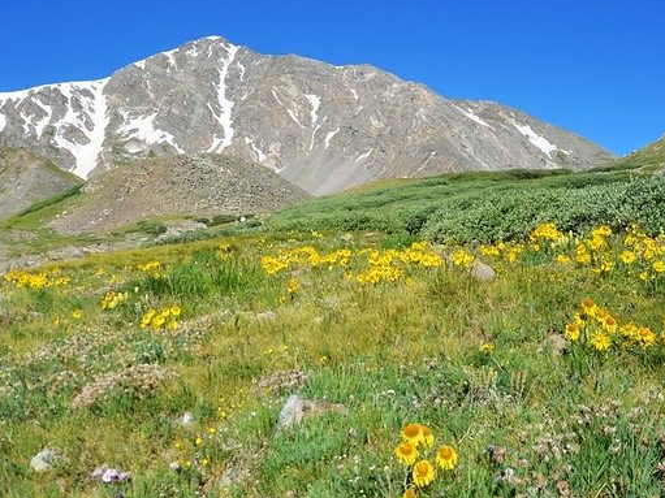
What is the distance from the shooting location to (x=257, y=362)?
21.1ft

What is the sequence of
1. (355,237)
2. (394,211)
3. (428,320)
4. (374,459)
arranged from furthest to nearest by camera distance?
(394,211) > (355,237) > (428,320) > (374,459)

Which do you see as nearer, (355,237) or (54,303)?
(54,303)

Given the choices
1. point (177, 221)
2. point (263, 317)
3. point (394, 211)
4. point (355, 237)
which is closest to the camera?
point (263, 317)

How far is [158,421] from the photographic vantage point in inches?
208

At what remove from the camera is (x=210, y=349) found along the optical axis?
23.4 ft

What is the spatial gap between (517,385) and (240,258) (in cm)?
914

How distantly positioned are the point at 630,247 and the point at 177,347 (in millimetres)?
7306

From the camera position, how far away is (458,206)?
2688cm

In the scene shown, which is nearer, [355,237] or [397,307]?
[397,307]

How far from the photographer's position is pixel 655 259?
859 cm

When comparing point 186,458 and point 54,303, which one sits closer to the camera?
point 186,458

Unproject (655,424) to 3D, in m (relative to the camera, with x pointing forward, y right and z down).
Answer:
(4.07, 2.20, 1.21)

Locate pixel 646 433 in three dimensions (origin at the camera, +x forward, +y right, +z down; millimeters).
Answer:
(3882, 2044, 1212)

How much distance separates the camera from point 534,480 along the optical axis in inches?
142

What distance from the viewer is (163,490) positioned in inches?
159

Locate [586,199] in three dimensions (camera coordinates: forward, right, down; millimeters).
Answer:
(16306, 6844, -1317)

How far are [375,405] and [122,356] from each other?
12.2 ft

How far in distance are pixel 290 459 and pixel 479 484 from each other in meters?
1.38

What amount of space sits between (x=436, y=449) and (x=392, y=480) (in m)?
0.46

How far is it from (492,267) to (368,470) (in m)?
6.35

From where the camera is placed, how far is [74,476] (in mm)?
4464

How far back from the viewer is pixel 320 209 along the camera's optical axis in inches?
2210
